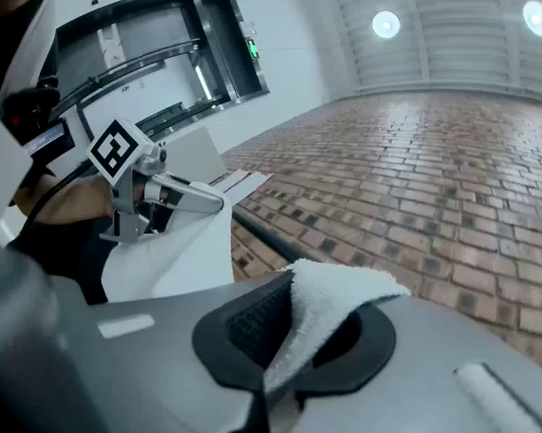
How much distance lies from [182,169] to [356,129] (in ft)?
4.450

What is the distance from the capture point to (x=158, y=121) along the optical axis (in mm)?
1745

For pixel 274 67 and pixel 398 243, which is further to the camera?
pixel 274 67

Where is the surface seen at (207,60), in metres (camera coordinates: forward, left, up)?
(1.763, 1.073, 2.252)

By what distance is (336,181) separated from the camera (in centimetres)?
64.1

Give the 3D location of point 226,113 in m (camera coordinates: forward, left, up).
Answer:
(2.109, 0.700, 1.478)

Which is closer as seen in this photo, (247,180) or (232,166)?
(247,180)

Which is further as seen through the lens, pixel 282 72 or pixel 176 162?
pixel 282 72

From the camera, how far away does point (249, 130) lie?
234.6cm

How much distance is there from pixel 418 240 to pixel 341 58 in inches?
171.64

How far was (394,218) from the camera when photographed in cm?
39.3

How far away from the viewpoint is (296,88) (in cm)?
246.0

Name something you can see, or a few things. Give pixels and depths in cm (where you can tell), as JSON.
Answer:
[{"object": "brick wall", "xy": [495, 191]}, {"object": "black rail", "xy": [266, 237], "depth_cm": 57.0}, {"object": "white cloth", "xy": [332, 296]}]

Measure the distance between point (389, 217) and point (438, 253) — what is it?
0.572ft

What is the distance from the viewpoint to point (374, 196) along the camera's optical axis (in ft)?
1.599

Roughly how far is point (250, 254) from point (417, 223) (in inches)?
20.30

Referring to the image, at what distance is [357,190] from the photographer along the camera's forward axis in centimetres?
55.0

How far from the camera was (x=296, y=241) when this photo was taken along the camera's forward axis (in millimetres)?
501
